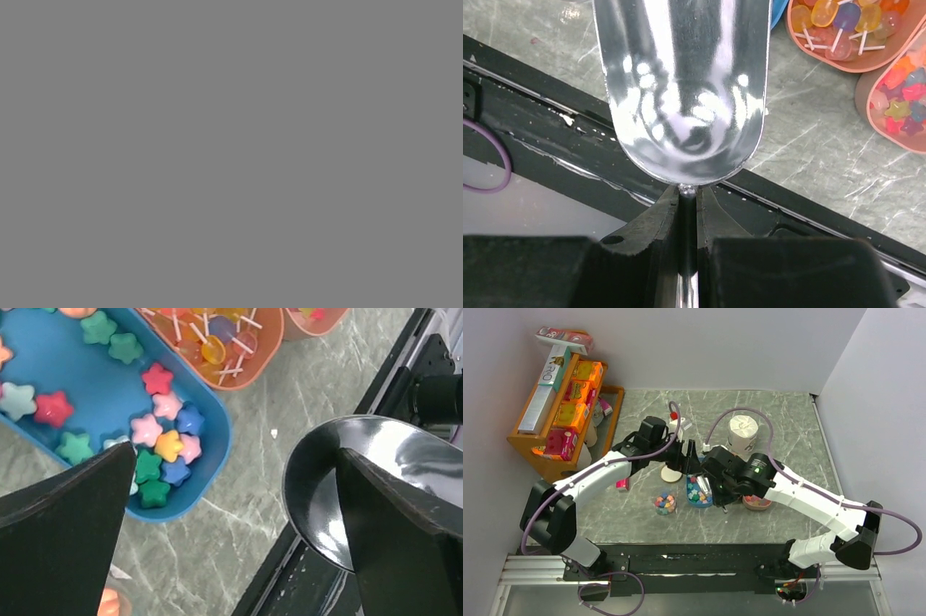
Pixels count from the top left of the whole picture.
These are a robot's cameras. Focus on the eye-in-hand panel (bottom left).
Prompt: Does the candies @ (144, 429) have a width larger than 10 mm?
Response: Yes

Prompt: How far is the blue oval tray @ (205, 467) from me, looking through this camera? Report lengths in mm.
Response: The depth is 298 mm.

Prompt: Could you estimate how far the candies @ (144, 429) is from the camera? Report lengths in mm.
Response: Its depth is about 283 mm.

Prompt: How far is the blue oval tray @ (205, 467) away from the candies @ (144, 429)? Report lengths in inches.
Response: My estimate is 2.1 in.

